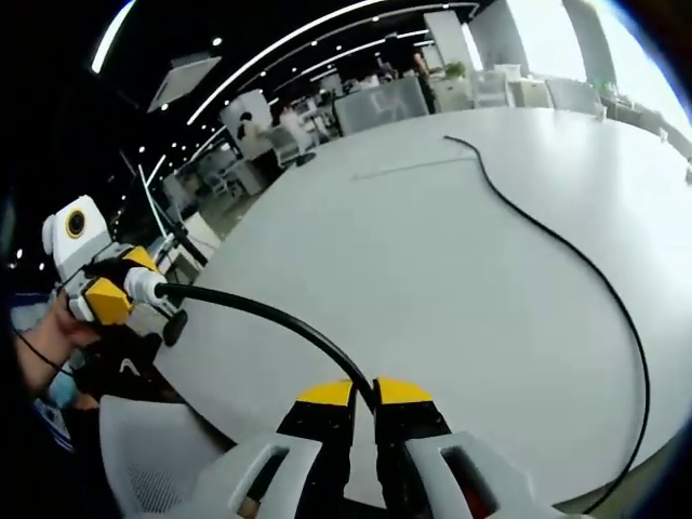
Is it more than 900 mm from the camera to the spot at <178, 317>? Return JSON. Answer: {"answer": false}
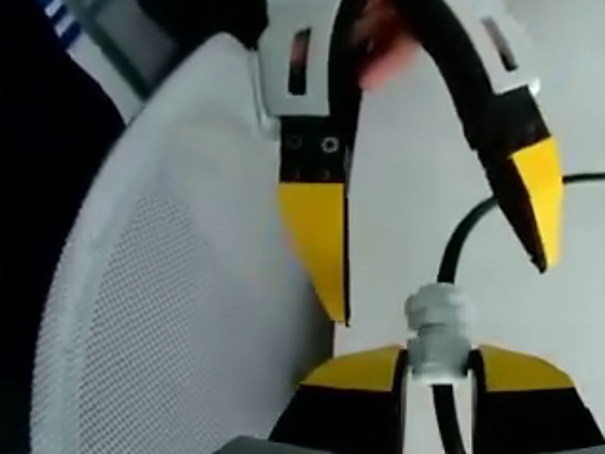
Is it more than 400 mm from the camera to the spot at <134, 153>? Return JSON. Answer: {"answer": false}
